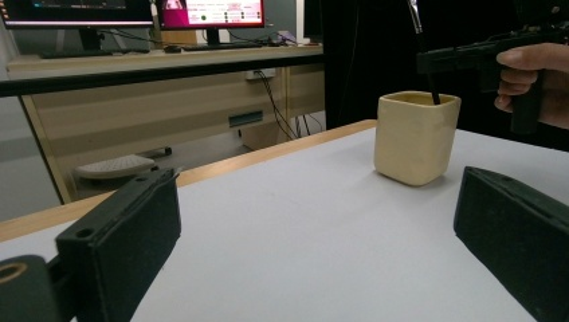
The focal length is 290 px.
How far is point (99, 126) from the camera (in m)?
1.204
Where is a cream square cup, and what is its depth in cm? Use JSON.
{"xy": [415, 129], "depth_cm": 35.0}
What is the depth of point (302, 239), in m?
0.295
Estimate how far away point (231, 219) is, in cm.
33.2
